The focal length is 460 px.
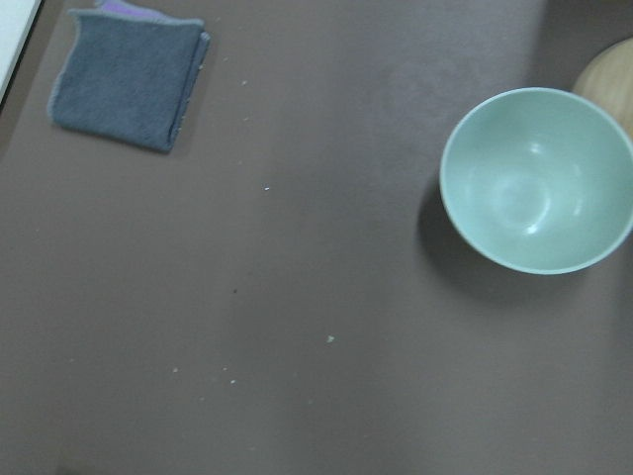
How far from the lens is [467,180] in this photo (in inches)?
14.03

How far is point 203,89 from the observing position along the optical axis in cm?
41.8

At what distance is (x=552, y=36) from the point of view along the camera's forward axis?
388mm

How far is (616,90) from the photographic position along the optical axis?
14.41 inches

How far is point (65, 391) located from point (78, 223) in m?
0.147

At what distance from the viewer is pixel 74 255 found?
0.409 m

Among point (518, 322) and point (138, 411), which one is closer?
point (518, 322)

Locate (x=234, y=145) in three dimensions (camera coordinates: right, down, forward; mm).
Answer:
(-74, -80, 406)

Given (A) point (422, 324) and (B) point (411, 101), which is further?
(B) point (411, 101)

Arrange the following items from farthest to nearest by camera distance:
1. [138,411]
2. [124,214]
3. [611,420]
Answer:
[124,214] > [138,411] > [611,420]

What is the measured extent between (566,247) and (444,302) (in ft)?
0.318

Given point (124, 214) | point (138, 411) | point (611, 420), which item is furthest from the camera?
point (124, 214)

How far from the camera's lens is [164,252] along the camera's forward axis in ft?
1.311

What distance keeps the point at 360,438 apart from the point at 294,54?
33.2 centimetres

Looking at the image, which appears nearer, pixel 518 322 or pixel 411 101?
pixel 518 322

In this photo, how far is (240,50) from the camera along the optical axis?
0.419 meters

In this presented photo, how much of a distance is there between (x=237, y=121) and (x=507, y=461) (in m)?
0.354

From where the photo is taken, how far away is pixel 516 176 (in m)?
0.364

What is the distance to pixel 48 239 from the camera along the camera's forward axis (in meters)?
0.414

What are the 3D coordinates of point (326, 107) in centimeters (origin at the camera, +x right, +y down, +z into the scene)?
(0.8, -11.3, 40.2)

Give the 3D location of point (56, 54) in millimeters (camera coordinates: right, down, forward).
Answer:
(-252, -175, 441)

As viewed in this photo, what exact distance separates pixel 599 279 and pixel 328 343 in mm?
218

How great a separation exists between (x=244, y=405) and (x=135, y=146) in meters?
0.248
